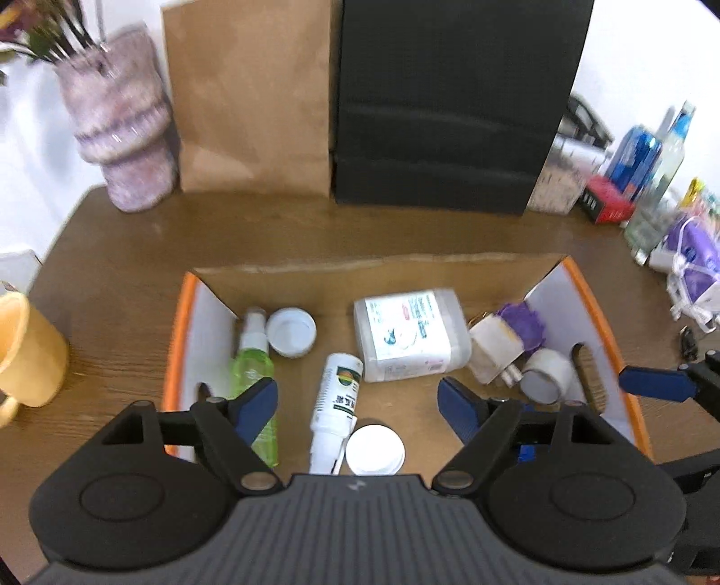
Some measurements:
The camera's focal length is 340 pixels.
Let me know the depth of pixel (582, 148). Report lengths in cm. approximately 32.1 centimeters
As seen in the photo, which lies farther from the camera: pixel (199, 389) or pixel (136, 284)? pixel (136, 284)
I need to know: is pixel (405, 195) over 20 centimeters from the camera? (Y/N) Y
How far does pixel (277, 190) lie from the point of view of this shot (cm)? approximately 39.5 centimeters
